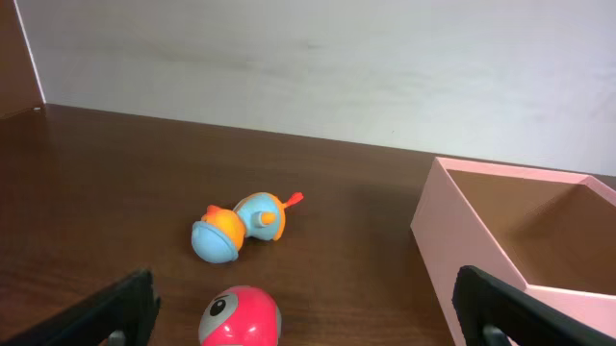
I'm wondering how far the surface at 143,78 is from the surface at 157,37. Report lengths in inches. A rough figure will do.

3

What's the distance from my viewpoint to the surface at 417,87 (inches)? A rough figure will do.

23

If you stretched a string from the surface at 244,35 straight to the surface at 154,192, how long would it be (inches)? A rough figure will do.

12

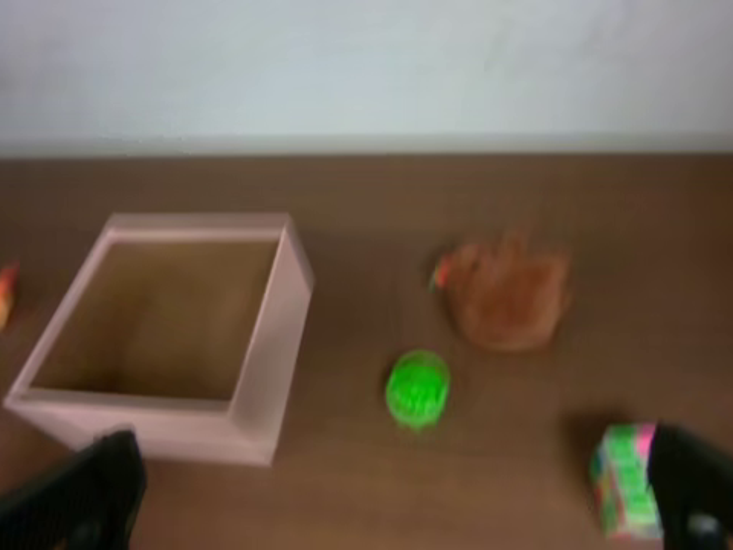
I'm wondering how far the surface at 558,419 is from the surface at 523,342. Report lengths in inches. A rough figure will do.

3

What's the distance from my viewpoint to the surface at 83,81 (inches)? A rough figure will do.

27

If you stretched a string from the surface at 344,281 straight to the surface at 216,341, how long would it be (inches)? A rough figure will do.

6

